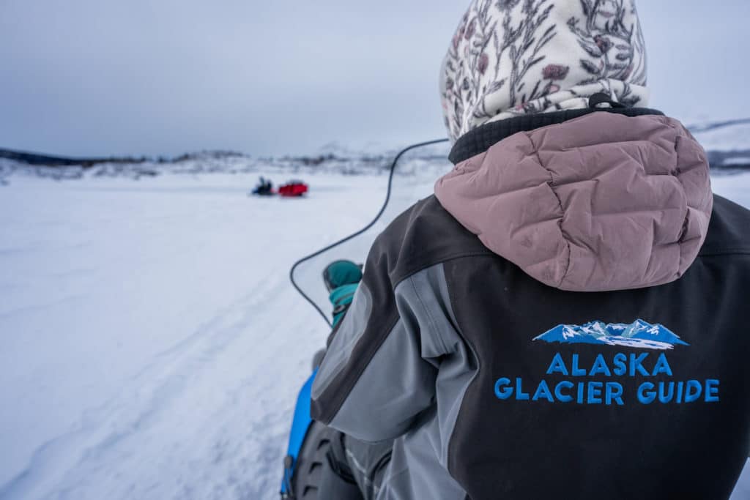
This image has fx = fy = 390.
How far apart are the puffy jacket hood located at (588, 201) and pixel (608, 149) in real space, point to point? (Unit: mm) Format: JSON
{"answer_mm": 71}
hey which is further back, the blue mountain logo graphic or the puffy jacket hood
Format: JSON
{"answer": "blue mountain logo graphic"}
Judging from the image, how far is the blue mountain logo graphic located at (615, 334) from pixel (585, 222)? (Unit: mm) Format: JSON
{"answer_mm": 184}
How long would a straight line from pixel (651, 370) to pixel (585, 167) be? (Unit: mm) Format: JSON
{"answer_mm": 308}
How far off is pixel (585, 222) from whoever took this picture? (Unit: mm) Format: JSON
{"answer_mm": 460}
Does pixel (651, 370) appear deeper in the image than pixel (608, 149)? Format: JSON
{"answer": true}
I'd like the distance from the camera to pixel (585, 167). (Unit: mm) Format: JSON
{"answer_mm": 472}
